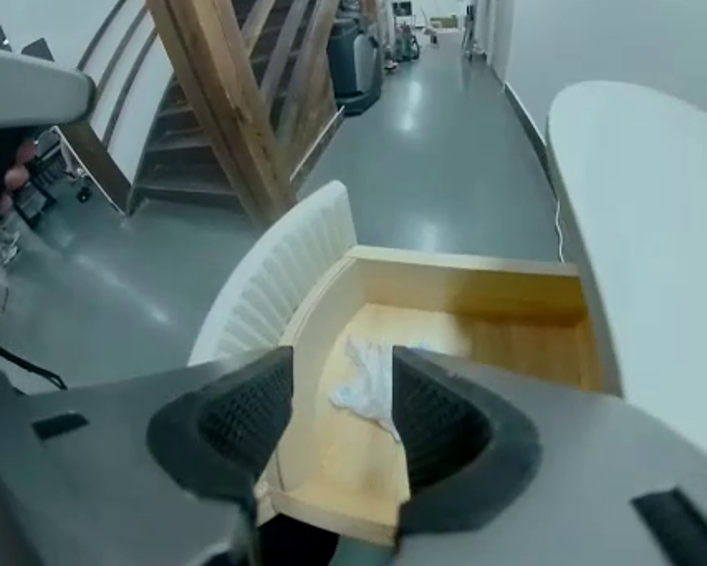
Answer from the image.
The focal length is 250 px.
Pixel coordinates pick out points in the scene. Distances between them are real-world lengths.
Quick check: how far is the point at (277, 245) from the point at (411, 285)? Tell me briefly.
=> Approximately 0.147 metres.
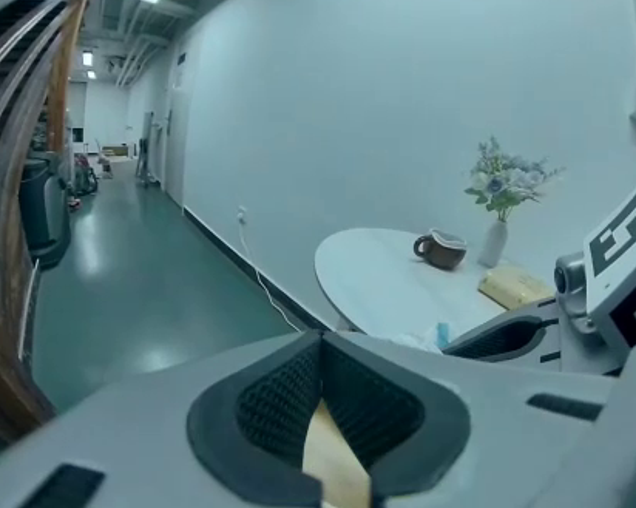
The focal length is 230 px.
Quick check: how far is the point at (459, 64) from the point at (270, 33)? Tell me briefly.
=> Approximately 1.147 metres.
